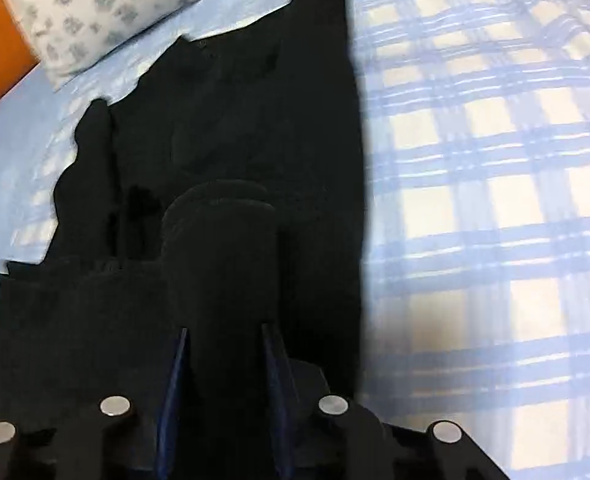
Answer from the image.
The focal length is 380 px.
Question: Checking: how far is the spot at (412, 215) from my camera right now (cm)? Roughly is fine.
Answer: 22 cm

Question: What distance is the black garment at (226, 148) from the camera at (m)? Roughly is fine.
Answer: 0.26 m

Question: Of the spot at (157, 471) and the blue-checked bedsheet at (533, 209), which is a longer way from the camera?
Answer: the blue-checked bedsheet at (533, 209)

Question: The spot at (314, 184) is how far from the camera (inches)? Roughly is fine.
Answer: 9 in

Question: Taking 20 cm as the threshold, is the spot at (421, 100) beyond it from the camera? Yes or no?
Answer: yes

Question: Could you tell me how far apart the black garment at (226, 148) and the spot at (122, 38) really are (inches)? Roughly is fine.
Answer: 18 in

